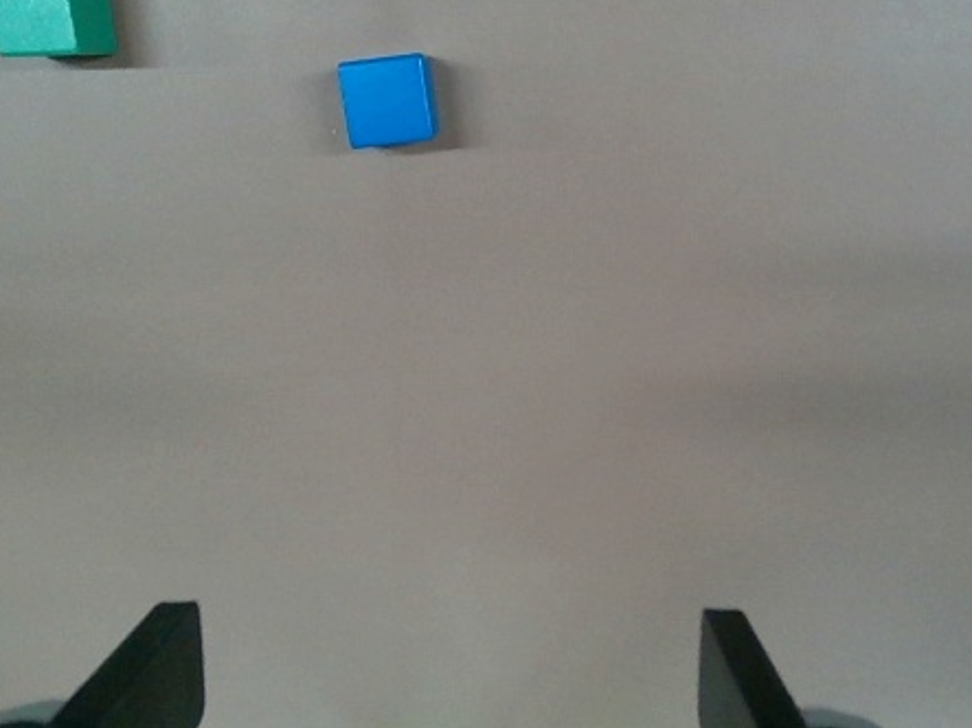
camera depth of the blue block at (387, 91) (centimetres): 49.4
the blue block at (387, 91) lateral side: left
